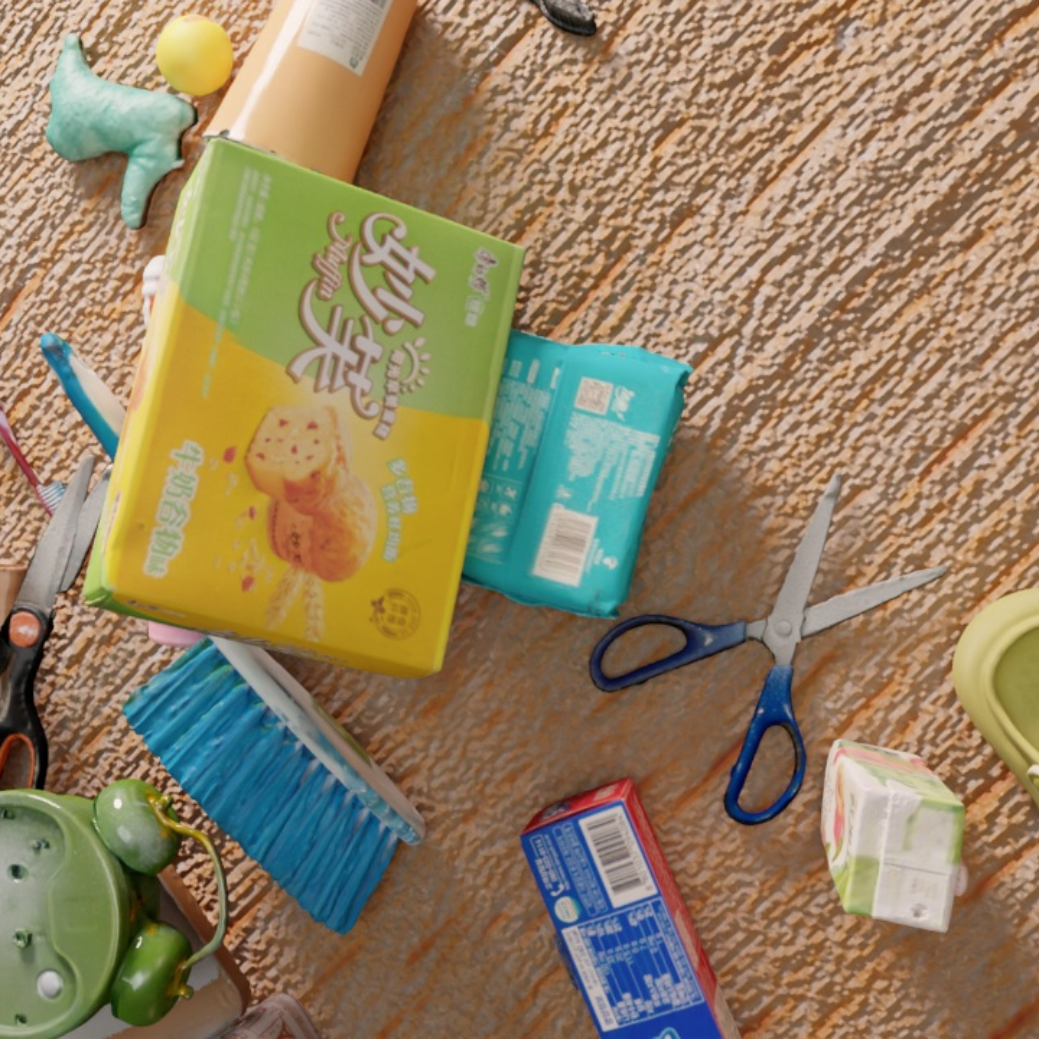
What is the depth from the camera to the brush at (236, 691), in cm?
64.6
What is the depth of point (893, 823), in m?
0.539
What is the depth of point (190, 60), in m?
0.675
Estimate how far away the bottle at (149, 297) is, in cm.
68.3
